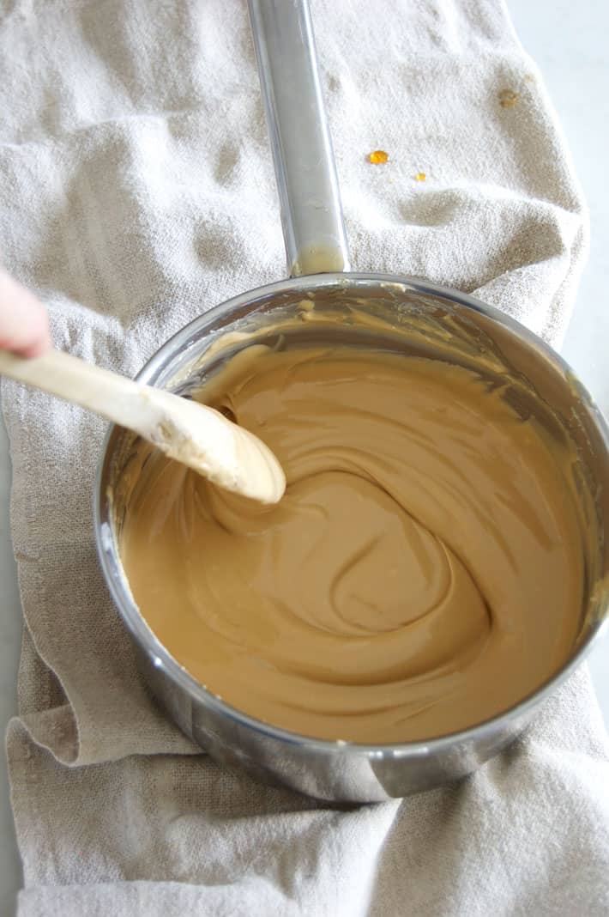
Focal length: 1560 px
Q: Estimate how far from the lens the spoon head is. I need it in inches. Return JSON.
A: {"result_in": 20.9}
